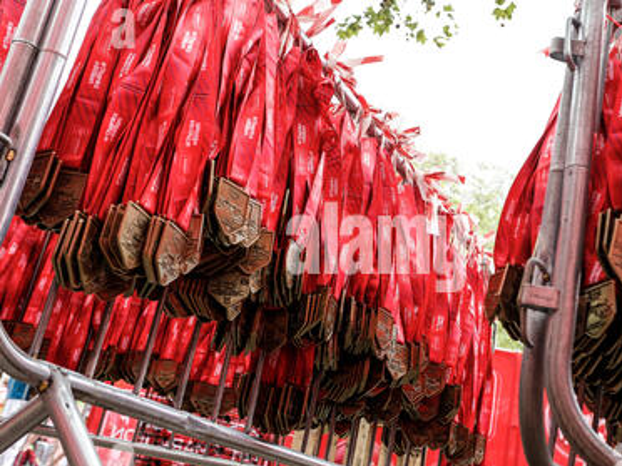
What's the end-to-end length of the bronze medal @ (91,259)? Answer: 3.4 in
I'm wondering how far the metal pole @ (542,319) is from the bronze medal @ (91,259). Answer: 20.2 in
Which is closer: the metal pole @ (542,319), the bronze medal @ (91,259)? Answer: the metal pole
